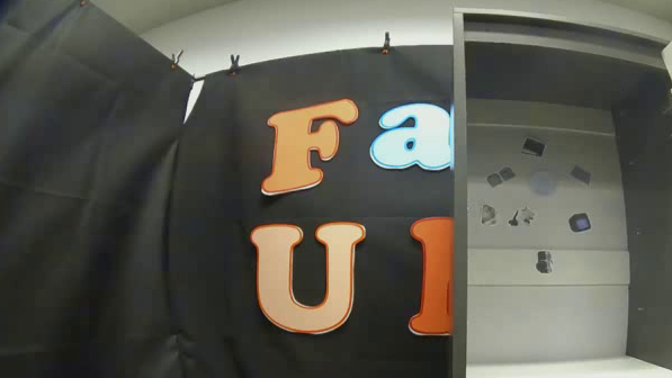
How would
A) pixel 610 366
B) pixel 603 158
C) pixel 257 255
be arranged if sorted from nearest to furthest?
pixel 610 366, pixel 603 158, pixel 257 255

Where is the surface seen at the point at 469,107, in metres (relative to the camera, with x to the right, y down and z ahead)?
(0.281, -0.216, 0.745)

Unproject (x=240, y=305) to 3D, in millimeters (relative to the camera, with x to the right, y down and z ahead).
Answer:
(-277, 340, 921)

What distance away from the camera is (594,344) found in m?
0.477

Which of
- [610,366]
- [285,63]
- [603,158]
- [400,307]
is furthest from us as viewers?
[285,63]

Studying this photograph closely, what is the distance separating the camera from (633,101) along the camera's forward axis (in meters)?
0.526

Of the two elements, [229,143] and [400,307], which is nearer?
[400,307]

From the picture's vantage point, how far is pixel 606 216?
0.567 meters

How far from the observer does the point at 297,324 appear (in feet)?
2.739

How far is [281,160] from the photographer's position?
3.361 feet

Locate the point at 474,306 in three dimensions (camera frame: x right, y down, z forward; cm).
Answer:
(24.7, 24.0, 58.1)

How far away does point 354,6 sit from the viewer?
4.122 feet

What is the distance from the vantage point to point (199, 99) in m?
1.237

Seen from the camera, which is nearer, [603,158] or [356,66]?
[603,158]

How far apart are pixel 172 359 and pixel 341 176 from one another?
29.64 inches

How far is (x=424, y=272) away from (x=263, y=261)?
1.380ft

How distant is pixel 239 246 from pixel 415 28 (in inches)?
38.33

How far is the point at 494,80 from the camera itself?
625 mm

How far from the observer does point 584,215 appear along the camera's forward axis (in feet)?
1.913

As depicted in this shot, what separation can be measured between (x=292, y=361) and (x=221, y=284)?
0.322 metres

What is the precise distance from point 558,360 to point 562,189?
389 millimetres

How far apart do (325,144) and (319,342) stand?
23.22 inches

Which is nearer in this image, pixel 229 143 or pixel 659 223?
pixel 659 223
